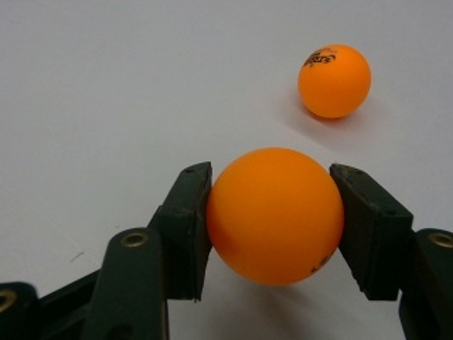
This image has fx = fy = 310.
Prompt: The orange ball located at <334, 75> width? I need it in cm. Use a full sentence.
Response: A grasp on the orange ball located at <334, 75> requires a jaw opening of about 3.7 centimetres.

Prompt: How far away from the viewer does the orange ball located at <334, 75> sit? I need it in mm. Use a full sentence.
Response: Looking through the camera, the orange ball located at <334, 75> is about 156 millimetres away.

